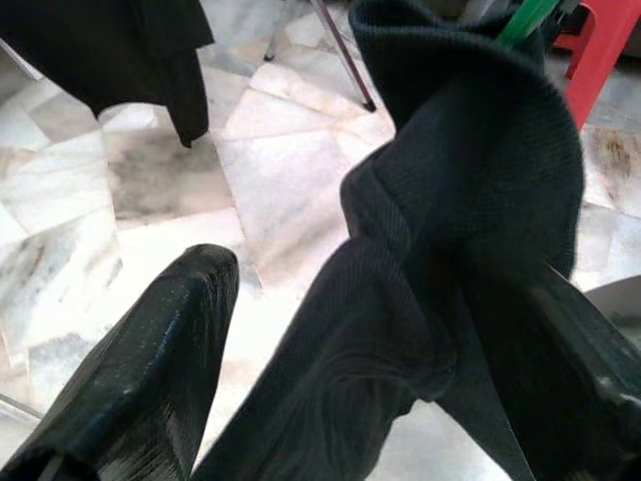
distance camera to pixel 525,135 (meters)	0.09
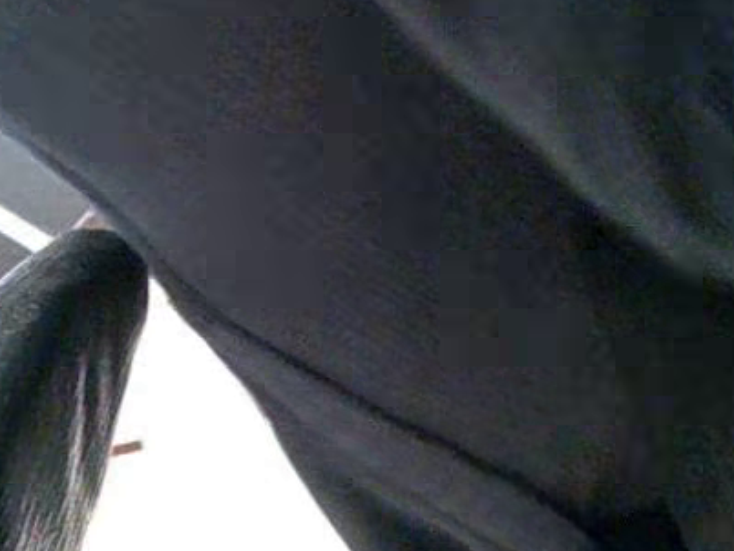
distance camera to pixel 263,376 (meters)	0.09
